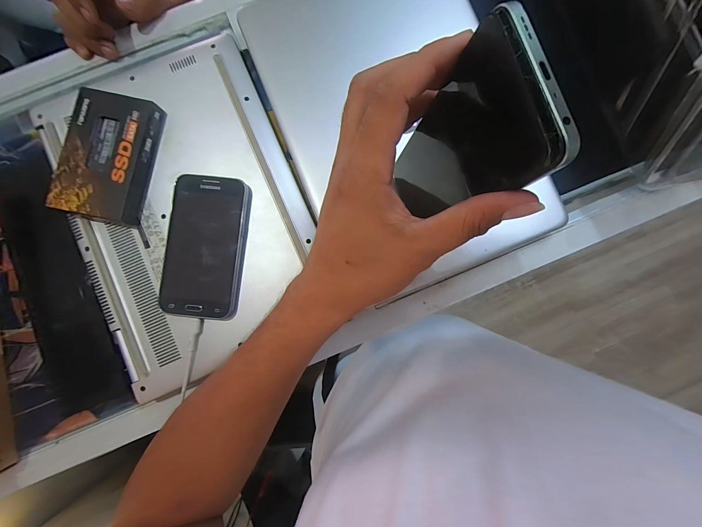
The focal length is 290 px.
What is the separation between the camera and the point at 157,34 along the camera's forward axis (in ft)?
1.024

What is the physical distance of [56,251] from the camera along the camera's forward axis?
0.360 meters

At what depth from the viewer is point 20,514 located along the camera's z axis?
58.3 cm

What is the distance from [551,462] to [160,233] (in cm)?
33.6

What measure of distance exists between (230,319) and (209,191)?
0.119m

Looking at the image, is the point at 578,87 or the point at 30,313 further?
the point at 578,87

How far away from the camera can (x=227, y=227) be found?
0.874 ft

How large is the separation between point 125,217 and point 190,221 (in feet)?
0.188

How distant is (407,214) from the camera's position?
6.49 inches

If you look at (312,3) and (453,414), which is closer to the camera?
(453,414)

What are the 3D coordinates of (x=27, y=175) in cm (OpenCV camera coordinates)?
(-34.8, -9.5, 31.7)

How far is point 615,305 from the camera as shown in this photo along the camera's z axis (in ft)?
4.401

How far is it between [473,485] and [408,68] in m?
0.210

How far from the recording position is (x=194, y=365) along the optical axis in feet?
0.878

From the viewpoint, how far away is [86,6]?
268mm

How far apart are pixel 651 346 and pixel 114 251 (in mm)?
1920

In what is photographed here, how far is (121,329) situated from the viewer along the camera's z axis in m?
0.266

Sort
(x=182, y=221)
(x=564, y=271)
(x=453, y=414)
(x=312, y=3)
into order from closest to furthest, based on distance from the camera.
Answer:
1. (x=453, y=414)
2. (x=182, y=221)
3. (x=312, y=3)
4. (x=564, y=271)

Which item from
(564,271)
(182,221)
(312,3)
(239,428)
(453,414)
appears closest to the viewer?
(453,414)

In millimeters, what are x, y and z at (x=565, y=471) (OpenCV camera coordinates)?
(106, 102, 145)

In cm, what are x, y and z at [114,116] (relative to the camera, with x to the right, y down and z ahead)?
(-21.4, -13.2, 26.6)

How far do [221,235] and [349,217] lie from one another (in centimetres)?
15.6
